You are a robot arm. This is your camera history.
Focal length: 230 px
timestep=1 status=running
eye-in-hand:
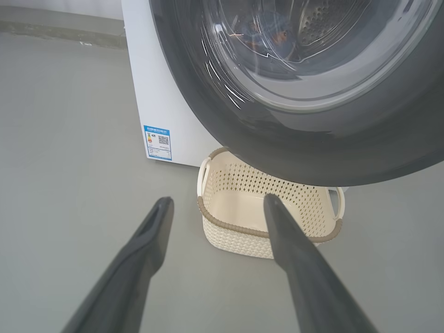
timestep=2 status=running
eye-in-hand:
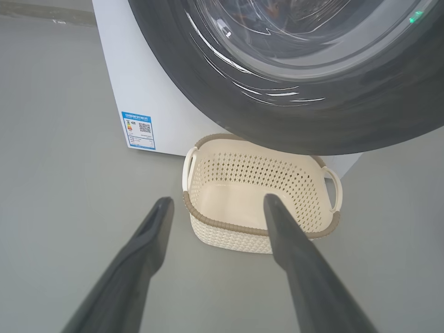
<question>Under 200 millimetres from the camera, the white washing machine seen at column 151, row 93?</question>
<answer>no</answer>
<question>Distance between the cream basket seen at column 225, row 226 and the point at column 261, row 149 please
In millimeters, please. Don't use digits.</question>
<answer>two hundred twenty-four millimetres</answer>
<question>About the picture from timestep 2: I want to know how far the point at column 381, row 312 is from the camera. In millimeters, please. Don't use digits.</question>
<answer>four hundred eighteen millimetres</answer>
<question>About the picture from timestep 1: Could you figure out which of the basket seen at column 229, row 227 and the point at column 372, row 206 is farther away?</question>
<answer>the point at column 372, row 206</answer>
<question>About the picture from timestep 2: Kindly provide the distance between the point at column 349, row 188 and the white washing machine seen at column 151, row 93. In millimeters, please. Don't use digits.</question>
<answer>five hundred fifty-two millimetres</answer>
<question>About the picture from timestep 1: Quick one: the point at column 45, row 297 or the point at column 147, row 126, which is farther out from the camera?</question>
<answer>the point at column 147, row 126</answer>
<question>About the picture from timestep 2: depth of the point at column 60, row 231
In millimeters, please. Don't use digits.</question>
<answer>four hundred thirty-eight millimetres</answer>
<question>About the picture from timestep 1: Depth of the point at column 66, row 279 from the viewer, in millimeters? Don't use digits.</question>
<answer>four hundred sixteen millimetres</answer>
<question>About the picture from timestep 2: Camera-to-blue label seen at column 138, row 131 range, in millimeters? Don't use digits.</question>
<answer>five hundred thirty-four millimetres</answer>
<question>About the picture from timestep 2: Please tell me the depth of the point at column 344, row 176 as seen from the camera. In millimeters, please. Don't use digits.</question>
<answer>six hundred forty-three millimetres</answer>
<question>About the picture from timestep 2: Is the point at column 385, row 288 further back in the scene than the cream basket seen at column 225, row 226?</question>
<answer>yes</answer>
